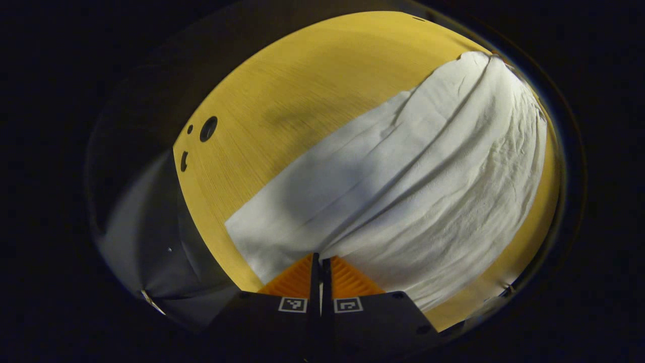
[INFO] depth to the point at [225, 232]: 19.4 cm.
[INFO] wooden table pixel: [302, 85]
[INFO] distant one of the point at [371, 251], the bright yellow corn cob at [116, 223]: Not found.
